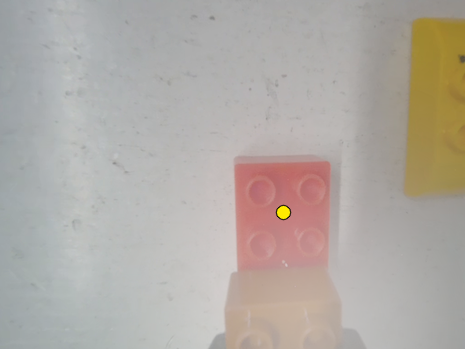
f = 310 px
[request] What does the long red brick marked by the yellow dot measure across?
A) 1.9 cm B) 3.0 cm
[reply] B)
